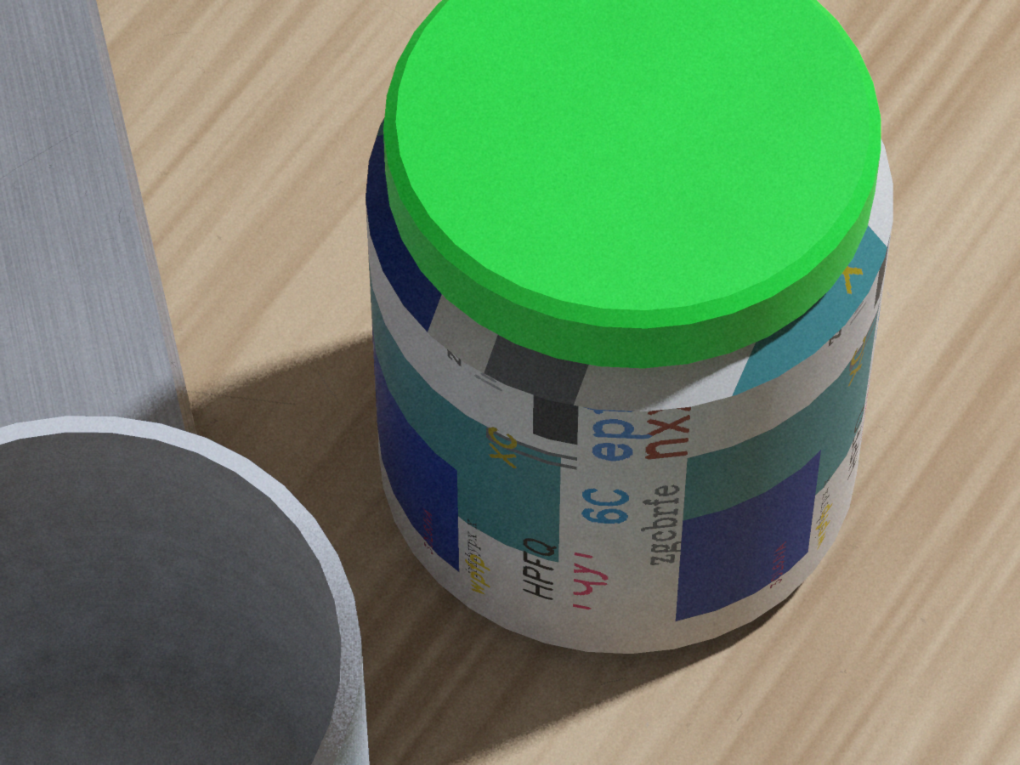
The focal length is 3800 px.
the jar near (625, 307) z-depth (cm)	58
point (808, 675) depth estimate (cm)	66
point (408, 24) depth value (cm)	74
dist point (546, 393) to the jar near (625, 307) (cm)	2
